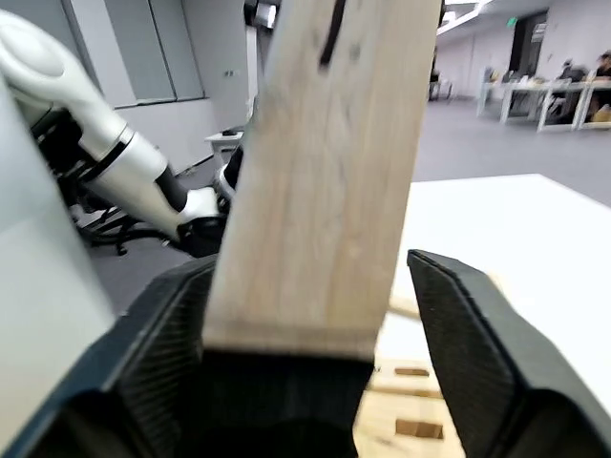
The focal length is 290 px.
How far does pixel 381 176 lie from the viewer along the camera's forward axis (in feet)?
0.236

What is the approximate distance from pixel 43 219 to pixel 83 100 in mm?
149

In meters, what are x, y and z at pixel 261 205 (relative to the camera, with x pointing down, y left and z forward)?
(-0.009, 0.013, 0.071)

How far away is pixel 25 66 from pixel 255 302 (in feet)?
0.948

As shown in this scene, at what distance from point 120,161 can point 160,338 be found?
0.300 meters

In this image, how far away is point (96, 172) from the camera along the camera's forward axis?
11.27 inches

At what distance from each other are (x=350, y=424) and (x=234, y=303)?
0.044 meters

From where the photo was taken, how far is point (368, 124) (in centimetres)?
7.3

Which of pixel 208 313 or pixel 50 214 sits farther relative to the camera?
pixel 50 214

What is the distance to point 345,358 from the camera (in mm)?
69

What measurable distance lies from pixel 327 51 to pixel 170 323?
76 millimetres

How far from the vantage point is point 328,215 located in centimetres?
7.2

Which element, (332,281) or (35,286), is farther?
(35,286)

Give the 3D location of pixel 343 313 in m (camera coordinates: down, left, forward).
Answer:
(0.017, -0.007, 0.071)

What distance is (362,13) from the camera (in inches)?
2.84

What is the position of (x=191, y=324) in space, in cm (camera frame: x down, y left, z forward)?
(2.1, 3.1, 7.3)

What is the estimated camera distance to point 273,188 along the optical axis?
2.81 inches

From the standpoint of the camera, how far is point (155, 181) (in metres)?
0.320

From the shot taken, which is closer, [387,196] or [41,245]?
[387,196]

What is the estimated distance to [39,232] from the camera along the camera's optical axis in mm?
170

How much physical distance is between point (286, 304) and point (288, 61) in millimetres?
62
